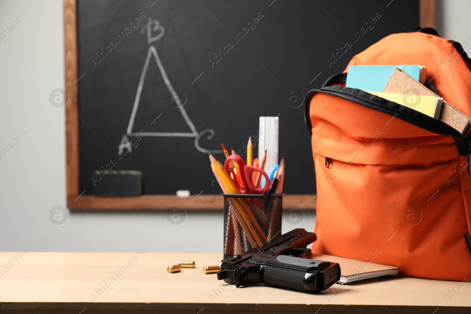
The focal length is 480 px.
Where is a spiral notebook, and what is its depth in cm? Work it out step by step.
Pixel: (358, 268)
Edge pixels: (311, 258), (396, 274)
Size in pixels = √((396 - 311)² + (274 - 258)²) = 86 px
Real size ≈ 13.2 cm
Depth = focal length × real size / size in pixels = 480 × 13.2 / 86 = 73.7 cm
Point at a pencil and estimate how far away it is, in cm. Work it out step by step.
Pixel: (240, 203)
Edge pixels: (210, 154), (263, 243)
Size in pixels = √((263 - 210)² + (243 - 154)²) = 104 px
Real size ≈ 18.0 cm
Depth = focal length × real size / size in pixels = 480 × 18.0 / 104 = 83.1 cm
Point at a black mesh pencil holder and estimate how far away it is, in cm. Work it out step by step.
Pixel: (250, 221)
Edge pixels: (223, 247), (281, 194)
Size in pixels = √((281 - 223)² + (247 - 194)²) = 79 px
Real size ≈ 13.8 cm
Depth = focal length × real size / size in pixels = 480 × 13.8 / 79 = 83.8 cm
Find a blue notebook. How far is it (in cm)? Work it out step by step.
Pixel: (380, 76)
Edge pixels: (346, 80), (426, 71)
Size in pixels = √((426 - 346)² + (80 - 71)²) = 81 px
Real size ≈ 14.1 cm
Depth = focal length × real size / size in pixels = 480 × 14.1 / 81 = 83.6 cm
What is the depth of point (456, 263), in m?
0.716
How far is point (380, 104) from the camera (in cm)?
71.9
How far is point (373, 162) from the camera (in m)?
0.745
